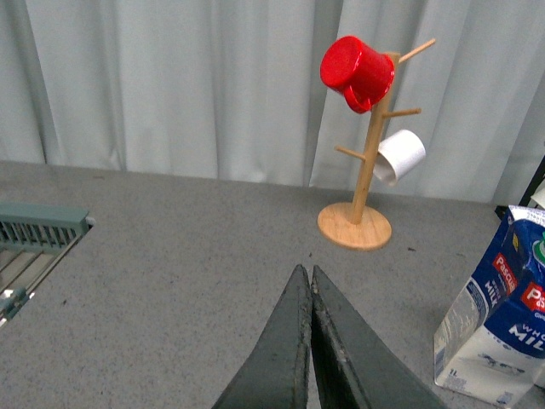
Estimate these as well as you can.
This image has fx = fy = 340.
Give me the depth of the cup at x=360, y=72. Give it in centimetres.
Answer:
Approx. 41 centimetres.
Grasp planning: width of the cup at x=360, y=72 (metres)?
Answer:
Approx. 0.07 metres.
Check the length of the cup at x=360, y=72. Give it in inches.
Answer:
Approx. 4 inches.
